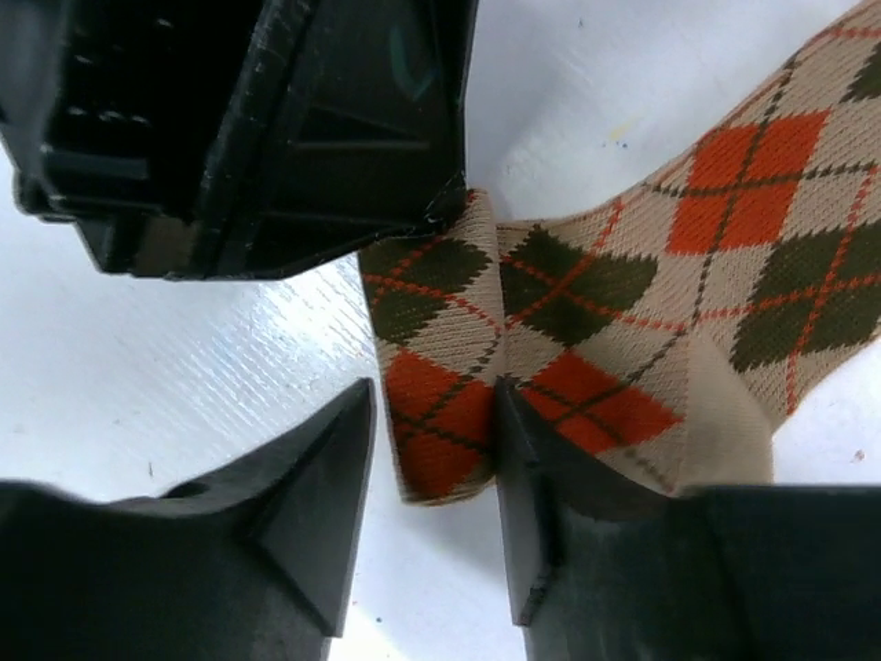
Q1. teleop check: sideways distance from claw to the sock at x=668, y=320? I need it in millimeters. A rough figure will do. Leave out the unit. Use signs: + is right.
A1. 68

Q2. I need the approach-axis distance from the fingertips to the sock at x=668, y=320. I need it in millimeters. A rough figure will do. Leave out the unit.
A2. 21

